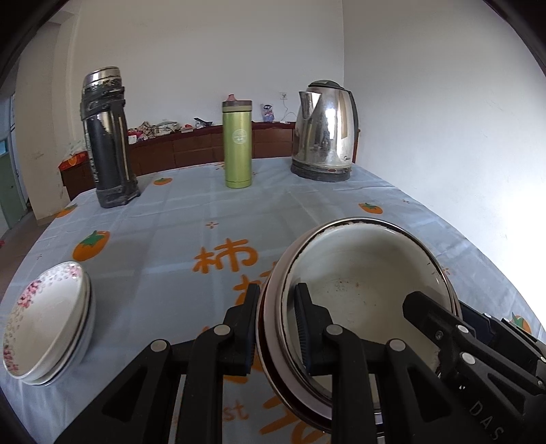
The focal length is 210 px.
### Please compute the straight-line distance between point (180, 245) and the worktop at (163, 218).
Close to 97 mm.

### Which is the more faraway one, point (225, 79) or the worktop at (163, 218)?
Point (225, 79), it's more distant.

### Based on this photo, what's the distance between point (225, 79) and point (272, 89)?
About 550 mm.

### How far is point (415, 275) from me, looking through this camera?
Somewhere near 116 mm.

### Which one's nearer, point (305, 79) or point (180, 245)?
point (180, 245)

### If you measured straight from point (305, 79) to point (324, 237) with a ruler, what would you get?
Just about 2654 mm.

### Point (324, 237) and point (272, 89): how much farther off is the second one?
Just about 1875 mm.

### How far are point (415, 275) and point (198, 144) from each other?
That's roughly 2147 mm.

